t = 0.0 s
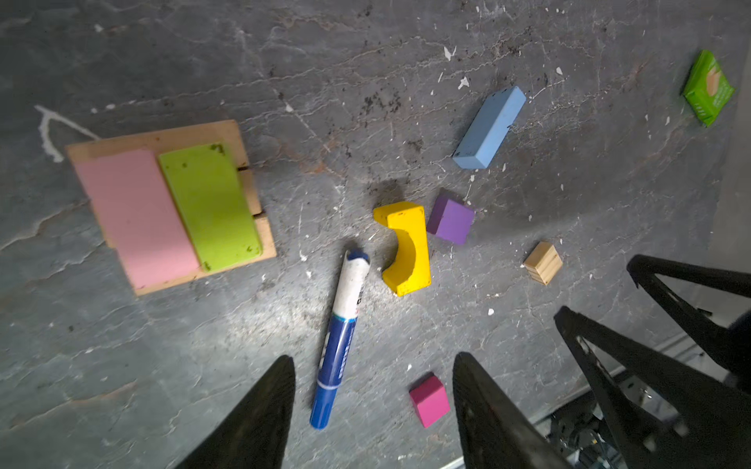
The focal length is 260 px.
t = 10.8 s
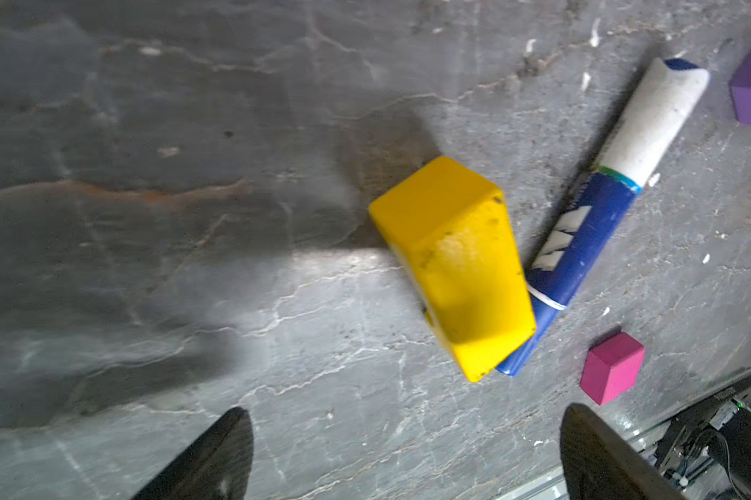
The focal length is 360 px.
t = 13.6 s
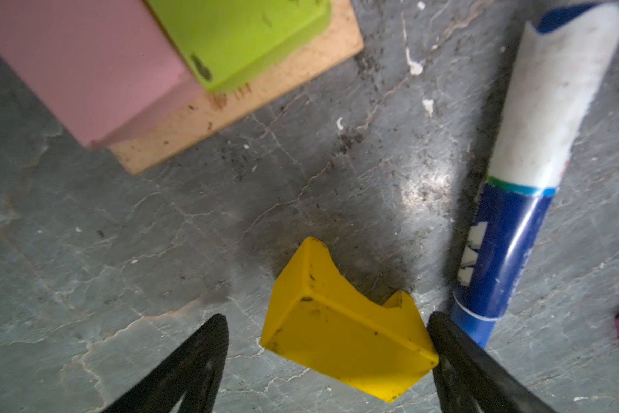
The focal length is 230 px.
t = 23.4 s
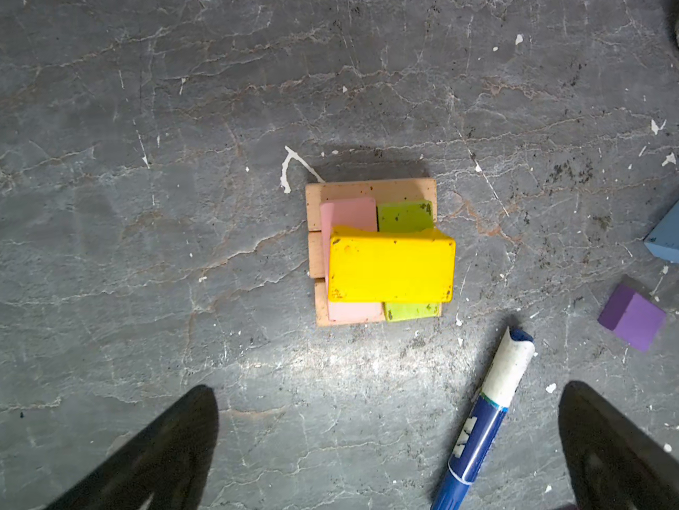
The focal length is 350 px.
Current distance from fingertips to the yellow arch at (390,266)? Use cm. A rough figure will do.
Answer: That's about 7 centimetres.
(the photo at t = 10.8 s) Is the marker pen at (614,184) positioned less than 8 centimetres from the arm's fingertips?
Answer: No.
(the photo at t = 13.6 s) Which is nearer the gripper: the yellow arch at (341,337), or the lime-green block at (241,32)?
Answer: the yellow arch
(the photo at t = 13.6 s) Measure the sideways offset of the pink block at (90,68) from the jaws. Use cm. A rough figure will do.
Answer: 5 centimetres left, approximately.
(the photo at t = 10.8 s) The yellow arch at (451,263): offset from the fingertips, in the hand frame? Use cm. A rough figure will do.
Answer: The fingertips need to go 1 centimetre right, 4 centimetres up and 2 centimetres forward.
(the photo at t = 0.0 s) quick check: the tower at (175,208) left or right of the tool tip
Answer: Left, no doubt.
